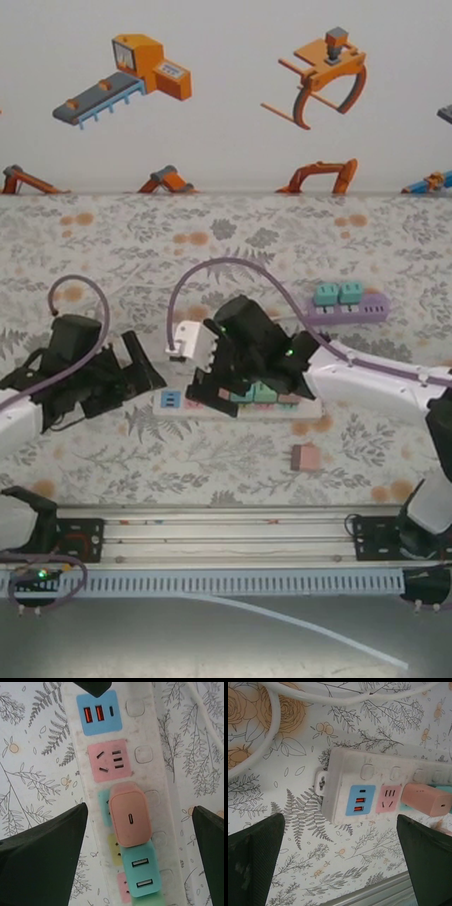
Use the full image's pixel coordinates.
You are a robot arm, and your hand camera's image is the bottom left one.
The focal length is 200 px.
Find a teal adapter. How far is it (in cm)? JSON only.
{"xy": [140, 871], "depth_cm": 14.8}
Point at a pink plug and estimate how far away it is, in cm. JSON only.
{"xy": [129, 821], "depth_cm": 14.5}
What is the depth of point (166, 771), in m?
0.218
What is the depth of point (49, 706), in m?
0.192
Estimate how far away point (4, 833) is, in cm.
20.3
